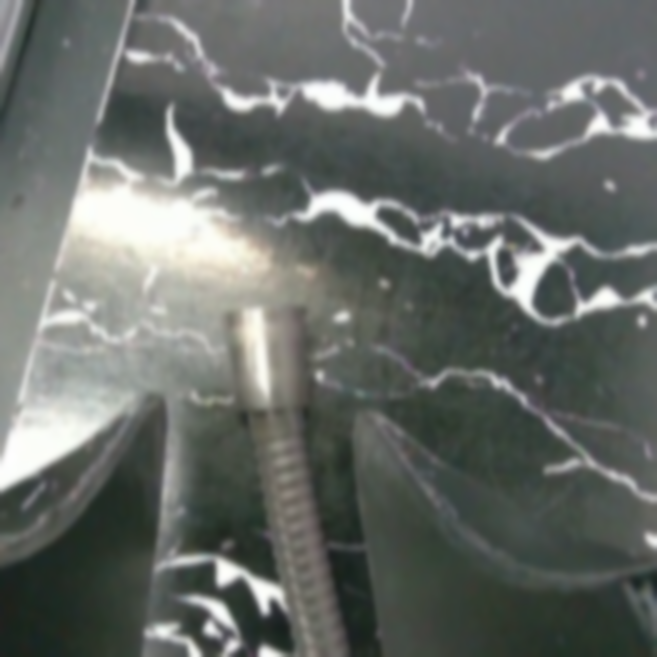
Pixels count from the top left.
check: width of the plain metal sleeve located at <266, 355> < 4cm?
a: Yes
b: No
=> a
